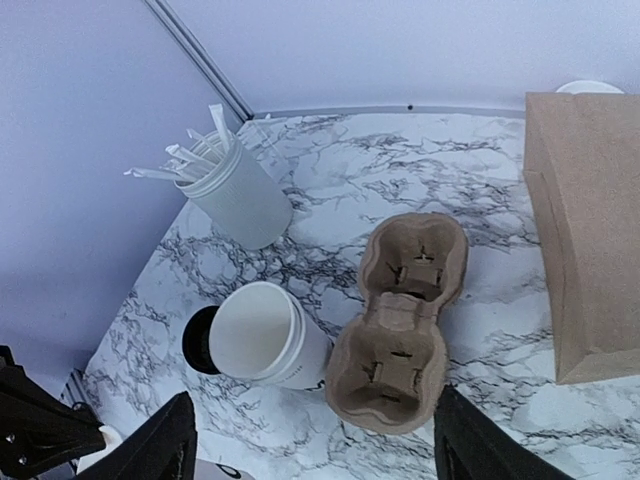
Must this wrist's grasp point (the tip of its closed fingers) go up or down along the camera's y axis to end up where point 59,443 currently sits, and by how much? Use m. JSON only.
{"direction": "down", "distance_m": 0.079}

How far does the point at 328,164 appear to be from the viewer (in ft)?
1.80

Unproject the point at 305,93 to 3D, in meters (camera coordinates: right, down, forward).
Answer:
(-0.013, -0.296, 0.673)

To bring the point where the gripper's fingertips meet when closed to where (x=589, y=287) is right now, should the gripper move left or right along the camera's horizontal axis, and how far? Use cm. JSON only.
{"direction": "right", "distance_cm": 17.7}

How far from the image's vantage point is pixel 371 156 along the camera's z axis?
51.4 centimetres

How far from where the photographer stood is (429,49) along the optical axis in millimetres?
441

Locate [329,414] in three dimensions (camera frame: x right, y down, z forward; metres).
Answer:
(0.018, 0.185, 0.327)

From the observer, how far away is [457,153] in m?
0.44

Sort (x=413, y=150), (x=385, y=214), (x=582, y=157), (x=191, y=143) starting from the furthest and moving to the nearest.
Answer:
(x=191, y=143), (x=413, y=150), (x=385, y=214), (x=582, y=157)

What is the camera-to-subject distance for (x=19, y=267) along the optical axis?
1.599 feet

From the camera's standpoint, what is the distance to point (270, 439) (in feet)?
1.11

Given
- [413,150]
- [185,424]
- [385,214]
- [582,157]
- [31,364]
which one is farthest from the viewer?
[31,364]

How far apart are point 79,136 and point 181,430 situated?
0.67 metres

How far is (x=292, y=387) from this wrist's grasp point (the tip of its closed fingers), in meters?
0.23

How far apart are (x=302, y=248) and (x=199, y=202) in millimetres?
153

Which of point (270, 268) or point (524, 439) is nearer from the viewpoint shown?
point (524, 439)

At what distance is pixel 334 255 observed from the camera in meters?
0.44

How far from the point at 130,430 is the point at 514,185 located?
2.139 feet

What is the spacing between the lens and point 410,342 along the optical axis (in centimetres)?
29.9

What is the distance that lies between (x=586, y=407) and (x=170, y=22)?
3.045 ft

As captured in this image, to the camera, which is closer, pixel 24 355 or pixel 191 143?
pixel 24 355

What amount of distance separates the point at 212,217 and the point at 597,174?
0.45m

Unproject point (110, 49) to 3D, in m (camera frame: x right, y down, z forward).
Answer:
(-0.411, -0.382, 0.549)

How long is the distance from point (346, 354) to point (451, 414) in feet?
0.75

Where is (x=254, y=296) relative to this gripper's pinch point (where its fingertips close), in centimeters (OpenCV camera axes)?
(-5.2, 0.1, 20.5)

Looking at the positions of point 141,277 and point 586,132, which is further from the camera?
point 141,277

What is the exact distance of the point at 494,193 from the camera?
37.5 cm
